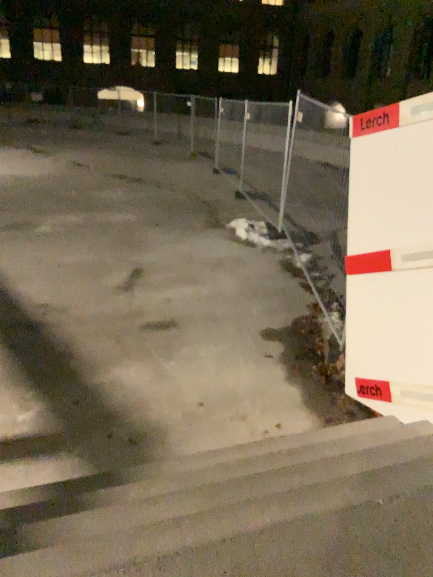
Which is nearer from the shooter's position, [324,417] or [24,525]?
[24,525]

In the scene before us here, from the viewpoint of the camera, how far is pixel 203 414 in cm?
351

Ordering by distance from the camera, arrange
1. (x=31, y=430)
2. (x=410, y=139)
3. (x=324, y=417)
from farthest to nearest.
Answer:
(x=324, y=417) → (x=31, y=430) → (x=410, y=139)

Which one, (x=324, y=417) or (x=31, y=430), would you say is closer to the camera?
(x=31, y=430)

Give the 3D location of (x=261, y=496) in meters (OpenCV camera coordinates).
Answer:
(0.20, 0.91, 2.06)

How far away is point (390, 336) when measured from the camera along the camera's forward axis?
3.37 meters

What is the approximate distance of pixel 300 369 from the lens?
162 inches

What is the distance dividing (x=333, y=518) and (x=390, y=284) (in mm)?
1978

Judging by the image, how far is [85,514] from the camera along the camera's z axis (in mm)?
2123

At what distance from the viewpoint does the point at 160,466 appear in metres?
2.68

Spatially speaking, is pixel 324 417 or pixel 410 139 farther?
pixel 324 417

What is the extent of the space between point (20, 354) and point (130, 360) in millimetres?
918

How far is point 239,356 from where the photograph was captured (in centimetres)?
429

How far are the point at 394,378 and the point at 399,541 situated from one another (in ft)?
5.99

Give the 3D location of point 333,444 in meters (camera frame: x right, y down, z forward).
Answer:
(0.64, 0.88, 2.62)

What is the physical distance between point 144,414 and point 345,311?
1.72m

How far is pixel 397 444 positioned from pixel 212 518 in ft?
3.57

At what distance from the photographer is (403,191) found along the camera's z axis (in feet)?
10.3

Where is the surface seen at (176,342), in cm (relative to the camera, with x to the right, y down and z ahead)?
(-36, 55, 443)

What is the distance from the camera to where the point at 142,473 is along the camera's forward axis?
2.59 meters

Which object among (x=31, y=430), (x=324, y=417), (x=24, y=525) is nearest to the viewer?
(x=24, y=525)

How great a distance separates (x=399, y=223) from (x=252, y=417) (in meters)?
1.68

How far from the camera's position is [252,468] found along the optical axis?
2.45 metres
